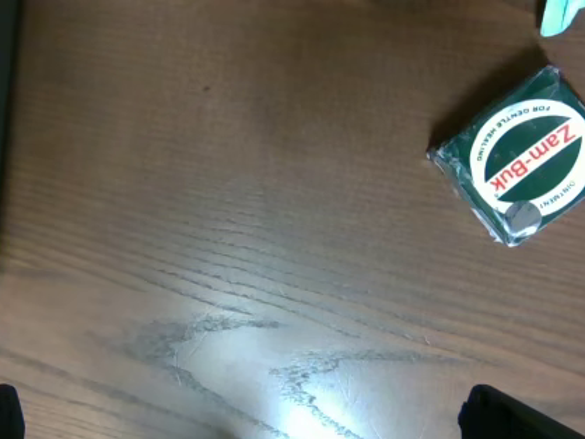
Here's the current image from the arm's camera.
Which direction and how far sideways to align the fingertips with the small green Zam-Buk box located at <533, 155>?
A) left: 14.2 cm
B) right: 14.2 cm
B) right: 14.2 cm
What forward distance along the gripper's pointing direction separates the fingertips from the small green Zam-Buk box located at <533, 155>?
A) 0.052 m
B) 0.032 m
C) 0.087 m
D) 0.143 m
D) 0.143 m
